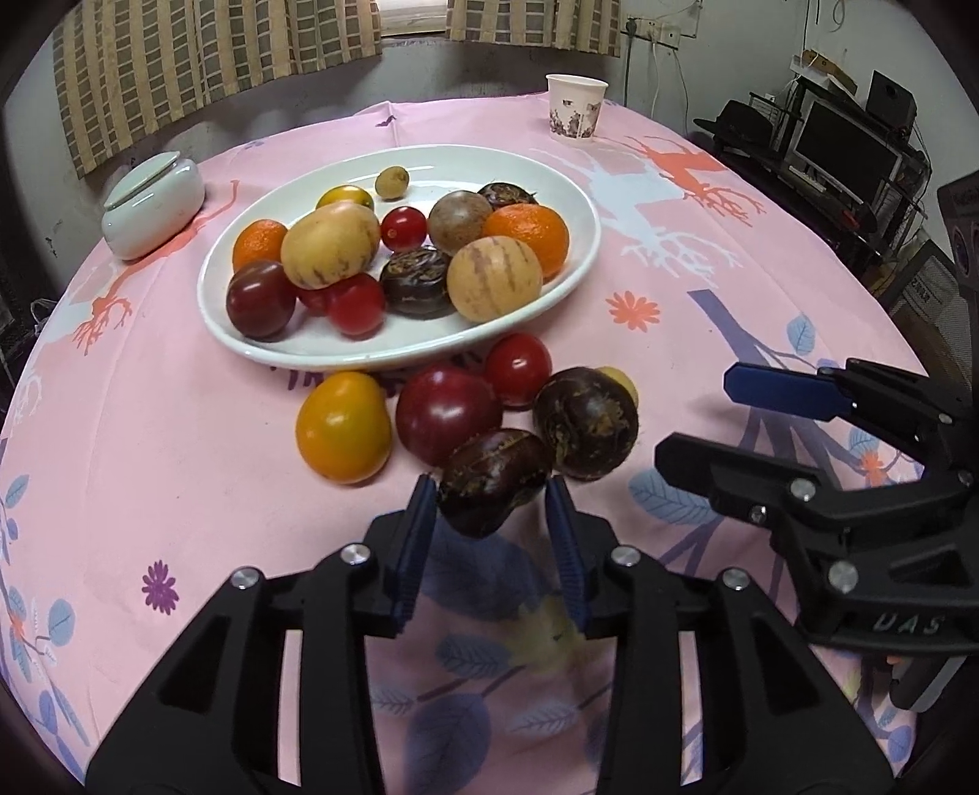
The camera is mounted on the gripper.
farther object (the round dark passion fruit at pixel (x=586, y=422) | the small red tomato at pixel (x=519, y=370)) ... The small red tomato
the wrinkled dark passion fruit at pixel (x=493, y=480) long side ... 40mm
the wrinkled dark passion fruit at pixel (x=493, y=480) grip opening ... 27mm
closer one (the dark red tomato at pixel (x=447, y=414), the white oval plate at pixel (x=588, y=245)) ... The dark red tomato
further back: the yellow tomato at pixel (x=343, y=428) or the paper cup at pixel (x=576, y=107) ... The paper cup
